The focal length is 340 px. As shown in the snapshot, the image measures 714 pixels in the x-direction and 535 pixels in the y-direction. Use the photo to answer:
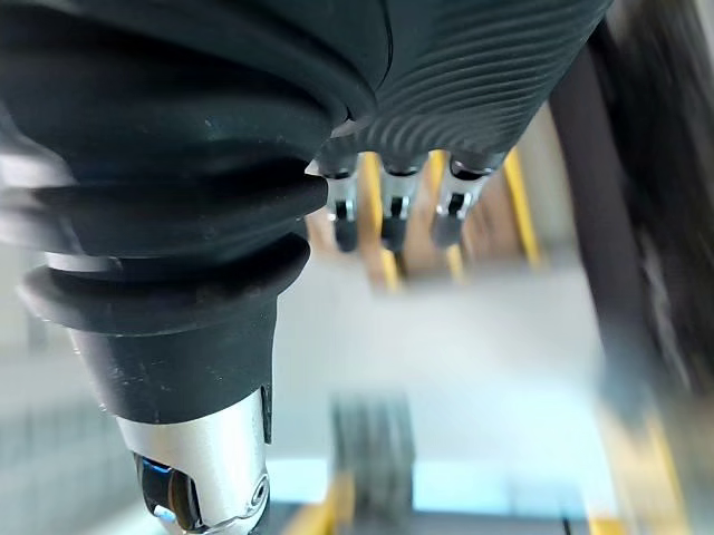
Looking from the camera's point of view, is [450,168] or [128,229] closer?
[128,229]

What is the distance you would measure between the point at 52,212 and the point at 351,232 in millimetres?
130

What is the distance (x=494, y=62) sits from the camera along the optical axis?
73 millimetres

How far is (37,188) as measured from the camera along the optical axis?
0.179 ft

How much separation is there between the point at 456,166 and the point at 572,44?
5.7 centimetres

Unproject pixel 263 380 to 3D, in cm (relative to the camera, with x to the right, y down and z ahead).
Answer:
(-2.4, 2.9, 9.8)

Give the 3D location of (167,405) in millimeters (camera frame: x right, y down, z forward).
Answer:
(-45, 31, 85)

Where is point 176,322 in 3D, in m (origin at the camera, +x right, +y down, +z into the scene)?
(-0.034, 0.008, 0.067)

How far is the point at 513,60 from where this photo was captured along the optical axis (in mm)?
73

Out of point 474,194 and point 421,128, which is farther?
point 474,194

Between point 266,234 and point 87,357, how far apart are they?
51mm

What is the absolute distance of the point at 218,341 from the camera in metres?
0.080

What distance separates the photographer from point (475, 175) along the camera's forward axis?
132mm

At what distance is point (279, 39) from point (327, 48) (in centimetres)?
1.0

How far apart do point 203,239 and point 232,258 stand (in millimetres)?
11

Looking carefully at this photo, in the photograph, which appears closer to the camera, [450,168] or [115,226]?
[115,226]

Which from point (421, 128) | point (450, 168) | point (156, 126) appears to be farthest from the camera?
point (450, 168)

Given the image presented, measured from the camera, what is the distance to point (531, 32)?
6.7cm

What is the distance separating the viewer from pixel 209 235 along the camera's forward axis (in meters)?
0.063

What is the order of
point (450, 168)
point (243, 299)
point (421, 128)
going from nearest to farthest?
point (243, 299)
point (421, 128)
point (450, 168)

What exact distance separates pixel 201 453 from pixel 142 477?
2.7 centimetres

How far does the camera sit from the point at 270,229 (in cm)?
7.5

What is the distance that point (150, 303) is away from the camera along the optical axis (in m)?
0.065
